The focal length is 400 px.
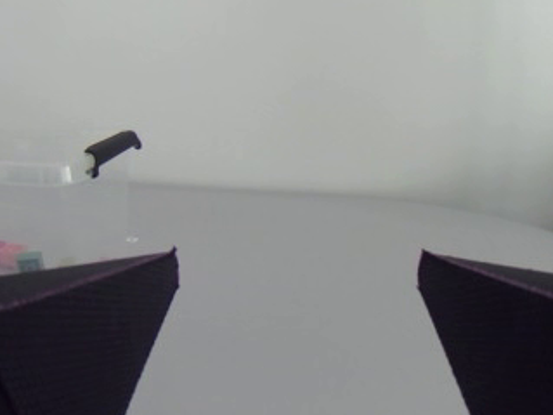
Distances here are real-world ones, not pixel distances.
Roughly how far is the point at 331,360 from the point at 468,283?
11.07 inches

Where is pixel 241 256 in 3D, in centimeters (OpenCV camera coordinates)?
(-4.7, 6.6, 53.4)

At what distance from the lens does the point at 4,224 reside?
292 mm

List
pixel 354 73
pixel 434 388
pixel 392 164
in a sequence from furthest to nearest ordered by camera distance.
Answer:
pixel 392 164, pixel 354 73, pixel 434 388

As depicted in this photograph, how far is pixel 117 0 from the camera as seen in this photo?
27.43 inches

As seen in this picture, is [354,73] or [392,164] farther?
[392,164]

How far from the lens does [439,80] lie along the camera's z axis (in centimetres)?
72.4

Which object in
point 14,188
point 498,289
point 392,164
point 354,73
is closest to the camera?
point 498,289

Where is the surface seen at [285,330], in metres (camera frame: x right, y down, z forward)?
(0.007, 0.123, 0.382)

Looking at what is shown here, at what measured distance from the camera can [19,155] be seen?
43.2 cm

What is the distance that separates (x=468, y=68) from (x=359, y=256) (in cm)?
48.1

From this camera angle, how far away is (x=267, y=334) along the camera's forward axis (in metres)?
0.378

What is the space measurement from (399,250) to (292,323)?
23.9cm

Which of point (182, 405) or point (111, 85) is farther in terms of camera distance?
point (111, 85)

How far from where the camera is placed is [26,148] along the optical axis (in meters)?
0.431

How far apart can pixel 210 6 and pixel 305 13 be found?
19.0 cm

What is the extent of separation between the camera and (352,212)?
704mm

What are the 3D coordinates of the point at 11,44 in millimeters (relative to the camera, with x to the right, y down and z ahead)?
(-650, -365, 733)

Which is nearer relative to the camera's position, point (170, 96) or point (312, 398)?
point (312, 398)

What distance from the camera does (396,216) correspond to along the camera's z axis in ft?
2.281

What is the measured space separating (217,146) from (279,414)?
0.600 metres

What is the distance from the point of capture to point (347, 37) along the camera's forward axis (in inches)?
27.78

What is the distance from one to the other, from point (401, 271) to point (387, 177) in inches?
13.46
